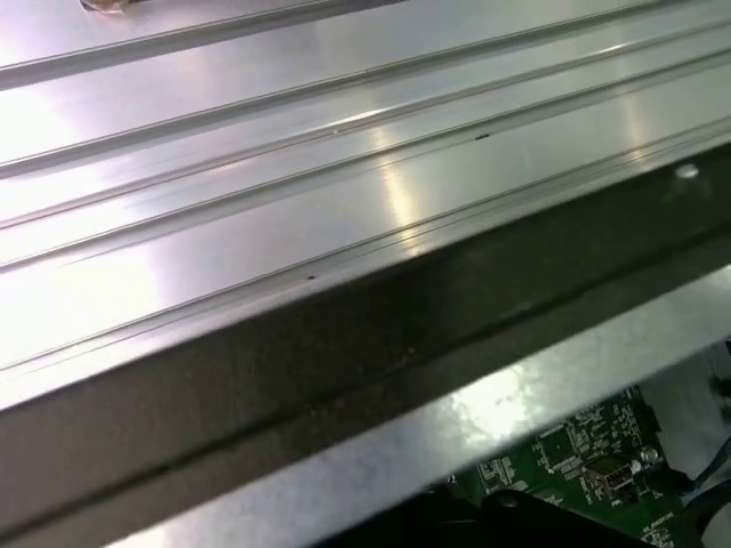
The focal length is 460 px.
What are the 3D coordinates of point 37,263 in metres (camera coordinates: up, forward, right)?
(0.006, 0.180, -0.131)

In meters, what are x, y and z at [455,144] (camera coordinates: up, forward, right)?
(0.065, 0.220, 0.045)

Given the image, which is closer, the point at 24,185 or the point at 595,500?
the point at 24,185

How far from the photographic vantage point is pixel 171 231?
192 mm

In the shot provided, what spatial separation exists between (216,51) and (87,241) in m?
0.101

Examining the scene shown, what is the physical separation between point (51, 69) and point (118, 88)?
2.7cm

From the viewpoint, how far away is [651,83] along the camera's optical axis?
0.245m

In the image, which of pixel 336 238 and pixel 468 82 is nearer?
pixel 336 238

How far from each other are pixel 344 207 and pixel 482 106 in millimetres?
88

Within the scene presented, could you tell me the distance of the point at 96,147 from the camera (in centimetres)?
18.9

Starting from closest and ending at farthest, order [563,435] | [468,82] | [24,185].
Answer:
[24,185]
[563,435]
[468,82]

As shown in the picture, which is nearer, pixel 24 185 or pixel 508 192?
pixel 24 185

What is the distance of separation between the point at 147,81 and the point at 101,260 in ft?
0.264

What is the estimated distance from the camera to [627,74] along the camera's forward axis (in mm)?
242

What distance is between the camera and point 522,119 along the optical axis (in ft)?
0.749

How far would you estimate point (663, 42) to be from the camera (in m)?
0.249

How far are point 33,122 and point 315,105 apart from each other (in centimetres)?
11.8

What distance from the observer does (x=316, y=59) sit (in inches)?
8.34

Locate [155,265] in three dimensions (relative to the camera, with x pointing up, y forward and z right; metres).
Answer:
(0.006, 0.189, -0.087)

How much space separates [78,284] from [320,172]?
111 mm

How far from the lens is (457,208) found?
0.216 metres

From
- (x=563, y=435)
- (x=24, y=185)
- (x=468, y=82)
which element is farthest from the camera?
(x=468, y=82)

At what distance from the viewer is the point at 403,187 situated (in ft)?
0.697
